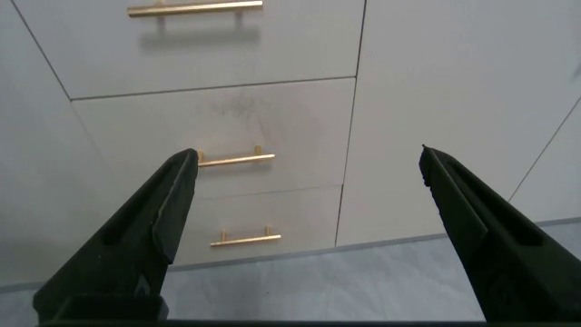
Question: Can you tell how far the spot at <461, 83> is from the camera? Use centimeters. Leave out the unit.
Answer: 46.3

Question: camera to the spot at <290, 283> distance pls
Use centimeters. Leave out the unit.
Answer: 72.2

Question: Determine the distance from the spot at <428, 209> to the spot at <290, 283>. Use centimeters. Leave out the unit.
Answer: 37.4

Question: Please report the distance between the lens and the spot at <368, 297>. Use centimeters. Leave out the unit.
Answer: 69.4

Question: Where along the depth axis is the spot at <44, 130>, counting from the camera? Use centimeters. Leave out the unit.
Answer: 40.5

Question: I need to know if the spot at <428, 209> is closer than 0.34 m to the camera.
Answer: No

